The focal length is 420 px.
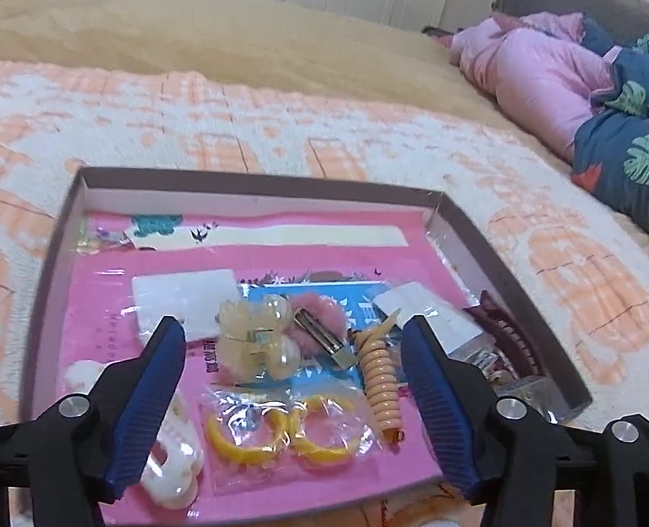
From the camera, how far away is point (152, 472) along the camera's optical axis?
137 mm

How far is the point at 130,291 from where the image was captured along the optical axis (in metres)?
0.23

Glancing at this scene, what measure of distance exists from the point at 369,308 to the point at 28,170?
0.950 ft

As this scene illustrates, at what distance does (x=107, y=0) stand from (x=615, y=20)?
1.85 m

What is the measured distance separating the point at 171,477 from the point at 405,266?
0.23 m

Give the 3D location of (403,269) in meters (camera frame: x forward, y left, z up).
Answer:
(0.321, -0.061, -0.005)

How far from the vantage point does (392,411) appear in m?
0.21

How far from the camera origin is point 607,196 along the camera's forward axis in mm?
611

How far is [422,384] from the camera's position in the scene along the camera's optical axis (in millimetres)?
100

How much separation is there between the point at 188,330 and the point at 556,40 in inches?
38.87

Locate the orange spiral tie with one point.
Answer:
(379, 378)

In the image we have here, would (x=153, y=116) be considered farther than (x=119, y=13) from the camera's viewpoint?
No

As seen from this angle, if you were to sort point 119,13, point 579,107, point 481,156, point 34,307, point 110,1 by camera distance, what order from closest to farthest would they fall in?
point 34,307
point 481,156
point 579,107
point 119,13
point 110,1

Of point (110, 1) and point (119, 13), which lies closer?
point (119, 13)

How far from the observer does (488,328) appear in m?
0.27

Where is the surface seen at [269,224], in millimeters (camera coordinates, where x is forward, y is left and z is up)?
(312, 42, 30)

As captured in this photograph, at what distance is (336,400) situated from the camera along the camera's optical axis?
0.20m

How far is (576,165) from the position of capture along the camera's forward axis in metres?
0.66

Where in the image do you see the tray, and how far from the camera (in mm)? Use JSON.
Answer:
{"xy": [56, 279], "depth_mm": 192}
